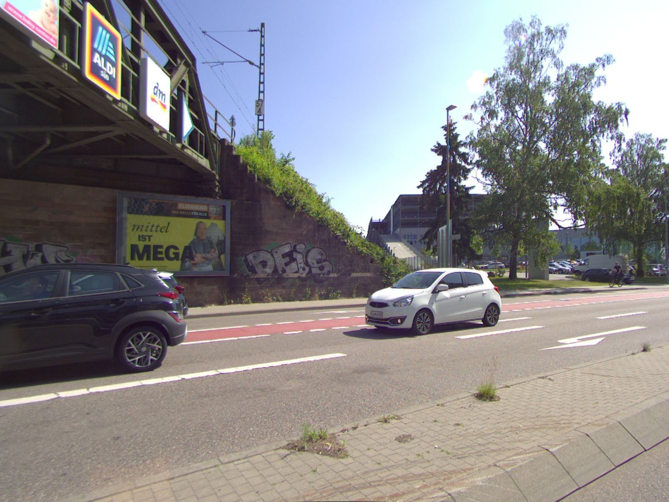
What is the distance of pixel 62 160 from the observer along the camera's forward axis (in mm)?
14682

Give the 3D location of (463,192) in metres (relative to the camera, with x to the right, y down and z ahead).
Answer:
(11.27, -4.88, 35.69)

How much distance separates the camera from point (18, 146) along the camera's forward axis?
46.2ft

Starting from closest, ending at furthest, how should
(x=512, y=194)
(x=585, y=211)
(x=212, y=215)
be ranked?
1. (x=212, y=215)
2. (x=585, y=211)
3. (x=512, y=194)

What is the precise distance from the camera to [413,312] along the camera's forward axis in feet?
30.2

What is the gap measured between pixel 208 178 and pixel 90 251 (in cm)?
502

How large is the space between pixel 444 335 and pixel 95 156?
45.4 feet

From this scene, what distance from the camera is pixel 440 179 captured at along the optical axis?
39818mm

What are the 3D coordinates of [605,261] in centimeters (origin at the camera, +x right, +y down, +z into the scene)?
(3151, 119, 4722)

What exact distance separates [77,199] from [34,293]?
9.45m

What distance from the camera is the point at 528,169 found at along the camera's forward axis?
31.4 m

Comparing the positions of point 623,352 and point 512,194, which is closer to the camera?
point 623,352

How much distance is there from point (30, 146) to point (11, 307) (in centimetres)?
1159

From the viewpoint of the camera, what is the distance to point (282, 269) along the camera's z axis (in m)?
17.8

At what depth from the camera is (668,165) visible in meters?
42.0

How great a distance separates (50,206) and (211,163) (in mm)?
5530

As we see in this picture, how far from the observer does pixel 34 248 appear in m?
13.1

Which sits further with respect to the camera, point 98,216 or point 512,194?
point 512,194

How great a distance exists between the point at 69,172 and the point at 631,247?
1953 inches

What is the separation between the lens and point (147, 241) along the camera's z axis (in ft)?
48.2

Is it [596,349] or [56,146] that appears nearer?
[596,349]

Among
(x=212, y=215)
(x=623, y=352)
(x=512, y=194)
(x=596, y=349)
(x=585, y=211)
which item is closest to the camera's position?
(x=623, y=352)

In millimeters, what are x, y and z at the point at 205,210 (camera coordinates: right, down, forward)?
(-4869, -1471, 15731)
